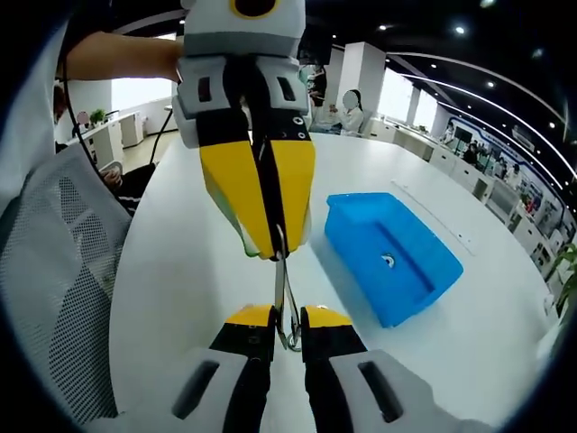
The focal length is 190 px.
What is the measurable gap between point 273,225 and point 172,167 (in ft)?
1.356

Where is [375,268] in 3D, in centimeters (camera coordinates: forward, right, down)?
(16.3, 8.0, 4.5)

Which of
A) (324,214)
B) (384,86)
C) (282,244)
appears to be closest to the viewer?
(282,244)

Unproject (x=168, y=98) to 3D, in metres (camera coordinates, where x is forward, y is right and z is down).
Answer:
(2.800, -2.580, -2.572)

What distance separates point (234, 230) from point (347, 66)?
4.612m

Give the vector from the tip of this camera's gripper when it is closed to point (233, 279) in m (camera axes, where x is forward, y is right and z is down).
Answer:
(0.055, -0.062, -0.003)

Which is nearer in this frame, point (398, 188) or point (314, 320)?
point (314, 320)

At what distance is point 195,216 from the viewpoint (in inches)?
9.68

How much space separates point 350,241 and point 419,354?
0.495ft

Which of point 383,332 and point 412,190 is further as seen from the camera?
point 412,190

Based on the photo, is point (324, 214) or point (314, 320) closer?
point (314, 320)

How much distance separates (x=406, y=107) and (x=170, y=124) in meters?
5.986

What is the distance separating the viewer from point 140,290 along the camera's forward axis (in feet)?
0.469

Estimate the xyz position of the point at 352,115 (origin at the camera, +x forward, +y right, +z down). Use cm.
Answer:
(200.1, 76.6, -128.3)

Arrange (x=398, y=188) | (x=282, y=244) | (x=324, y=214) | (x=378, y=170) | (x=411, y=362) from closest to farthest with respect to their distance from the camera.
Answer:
(x=282, y=244) < (x=411, y=362) < (x=324, y=214) < (x=398, y=188) < (x=378, y=170)

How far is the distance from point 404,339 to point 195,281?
0.221 metres

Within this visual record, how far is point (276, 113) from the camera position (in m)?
0.082

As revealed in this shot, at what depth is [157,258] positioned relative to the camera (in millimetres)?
180

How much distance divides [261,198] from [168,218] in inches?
9.18

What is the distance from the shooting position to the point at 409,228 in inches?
9.18

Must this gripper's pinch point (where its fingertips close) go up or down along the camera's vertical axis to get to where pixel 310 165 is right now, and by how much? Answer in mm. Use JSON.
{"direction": "up", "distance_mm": 86}

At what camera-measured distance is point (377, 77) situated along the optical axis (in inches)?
117.66

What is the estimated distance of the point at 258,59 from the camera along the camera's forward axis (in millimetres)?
90

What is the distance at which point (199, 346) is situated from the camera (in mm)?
120

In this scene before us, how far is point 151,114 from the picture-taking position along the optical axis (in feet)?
9.277

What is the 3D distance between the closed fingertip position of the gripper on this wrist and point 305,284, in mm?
63

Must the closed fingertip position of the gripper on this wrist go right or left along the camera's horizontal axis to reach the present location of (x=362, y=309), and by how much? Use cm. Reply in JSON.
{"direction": "right", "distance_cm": 6.9}
